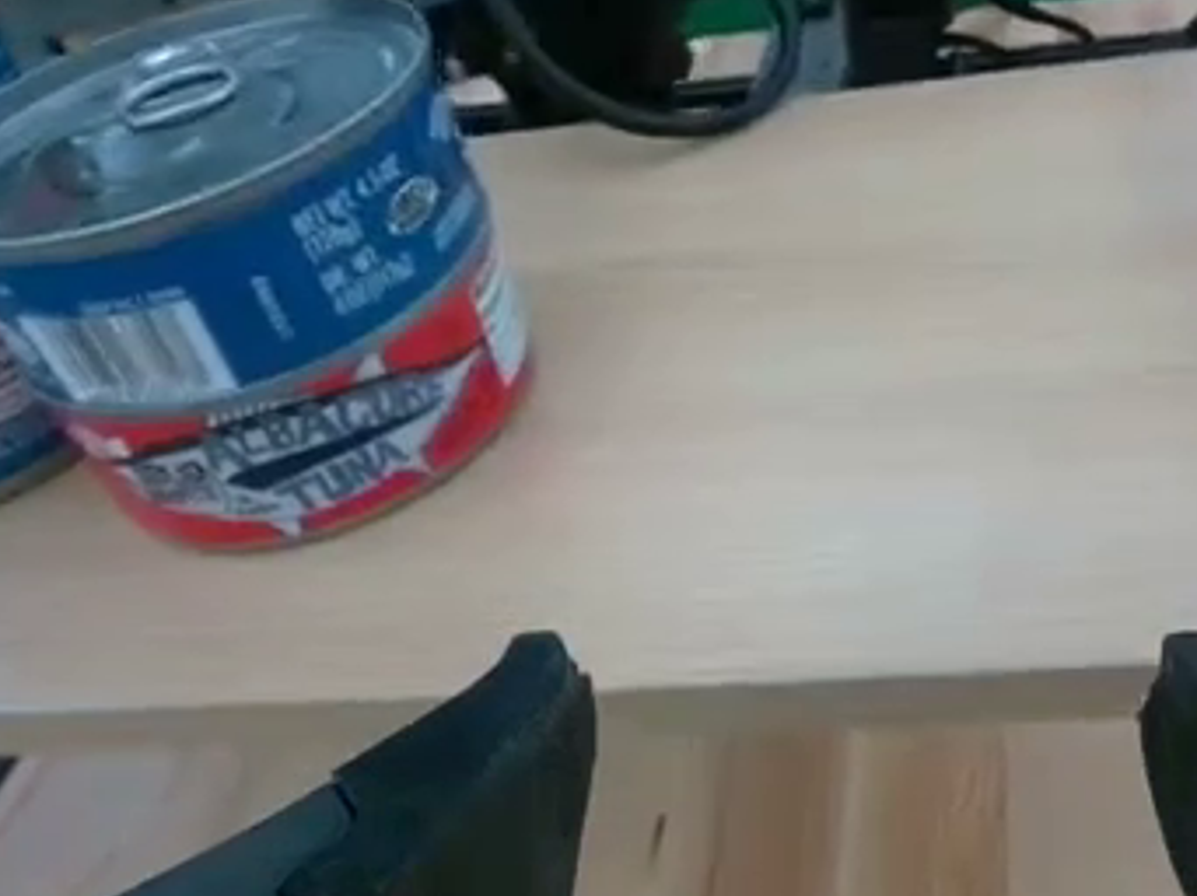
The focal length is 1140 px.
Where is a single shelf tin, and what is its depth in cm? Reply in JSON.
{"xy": [229, 257], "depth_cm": 15.3}
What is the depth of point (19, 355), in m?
0.166
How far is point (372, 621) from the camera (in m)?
0.171
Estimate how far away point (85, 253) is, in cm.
14.9
